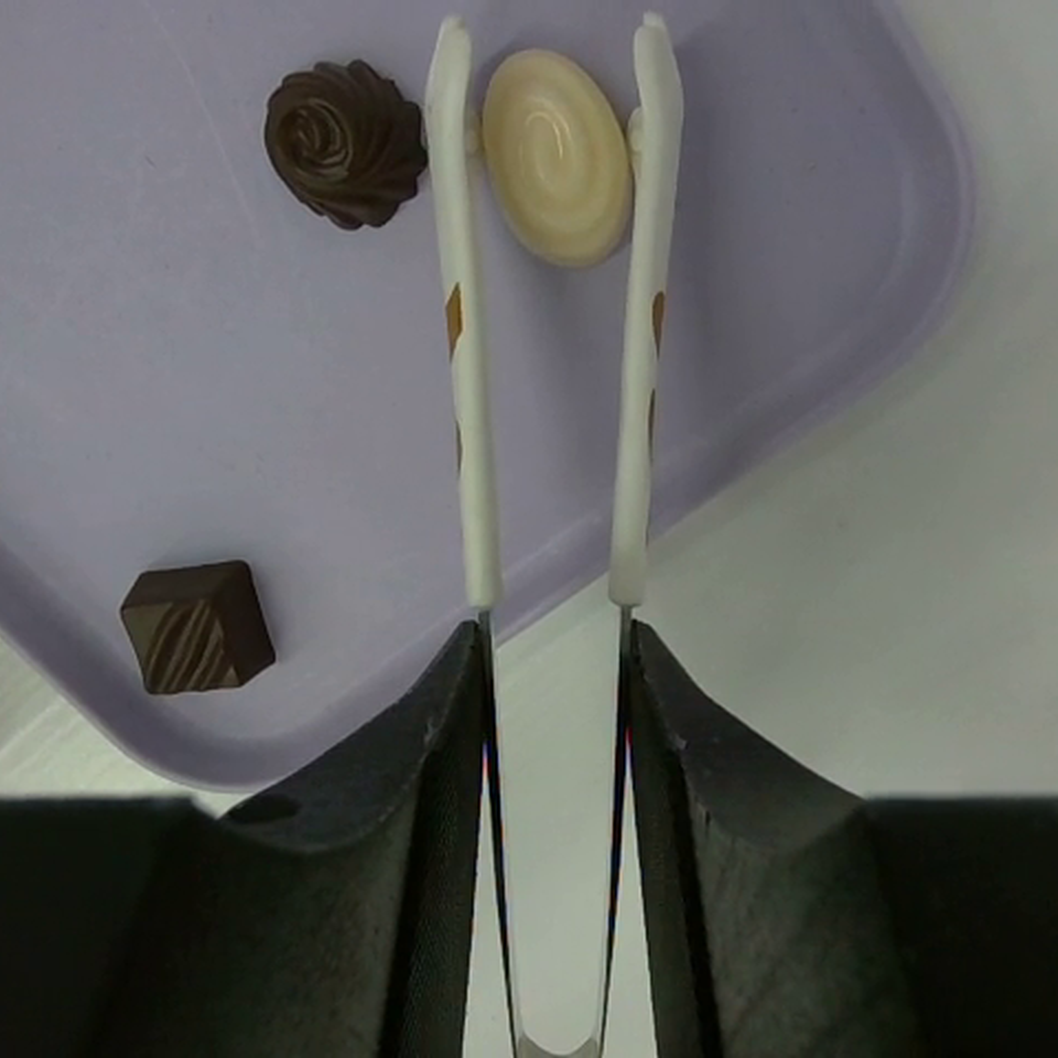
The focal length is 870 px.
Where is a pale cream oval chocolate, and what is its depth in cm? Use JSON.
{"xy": [554, 142], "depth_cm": 14.7}
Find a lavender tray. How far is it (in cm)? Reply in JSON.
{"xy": [137, 364], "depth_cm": 18.3}
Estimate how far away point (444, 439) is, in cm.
18.5
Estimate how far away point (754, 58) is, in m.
0.158
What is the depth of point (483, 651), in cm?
14.2
